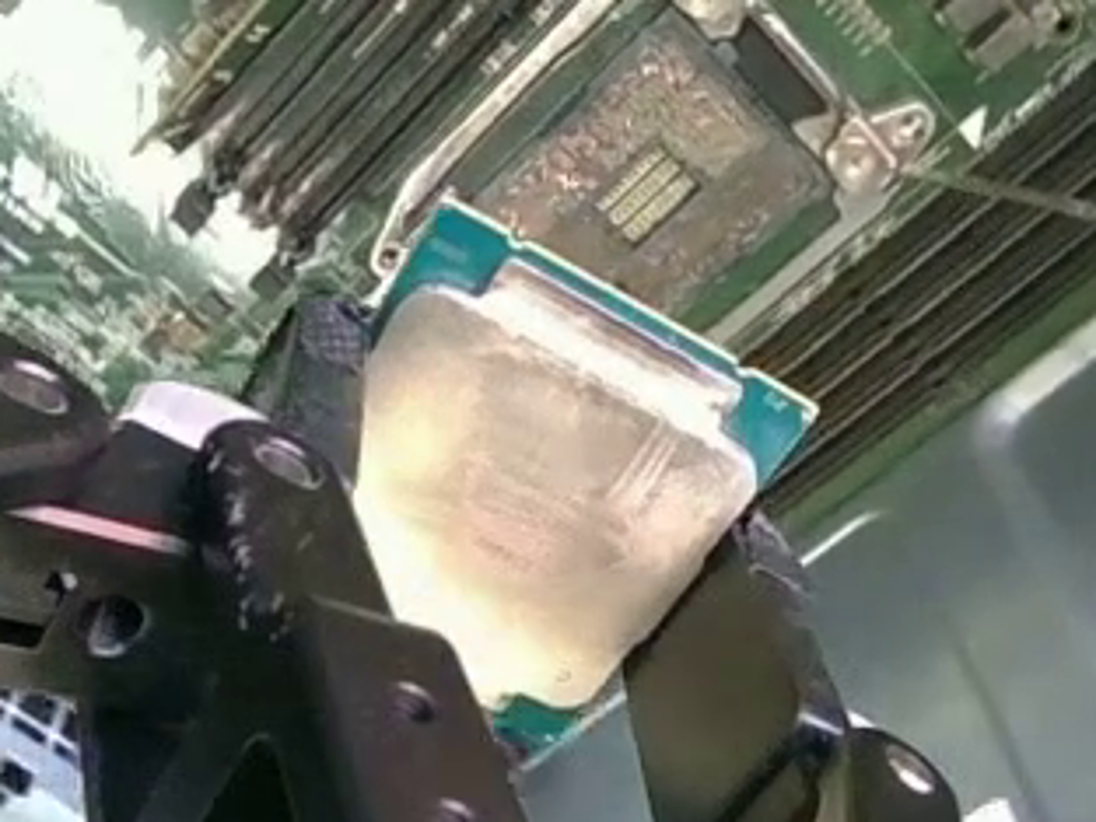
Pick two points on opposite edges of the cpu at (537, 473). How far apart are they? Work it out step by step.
Actual size ≈ 4.3 cm
Opposite edges: (370, 347), (689, 587)
Size in the image = √((689 - 370)² + (587 - 347)²) = 399 px
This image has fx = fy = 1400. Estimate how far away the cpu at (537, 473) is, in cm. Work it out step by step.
Distance = focal length × actual size / size in the image = 1400 × 4.3 / 399 = 15.1 cm
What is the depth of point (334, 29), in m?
0.267
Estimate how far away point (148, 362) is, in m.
0.313
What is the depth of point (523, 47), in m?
0.270
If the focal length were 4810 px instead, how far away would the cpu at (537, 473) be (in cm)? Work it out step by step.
Distance = focal length × actual size / size in the image = 4810 × 4.3 / 399 = 51.8 cm
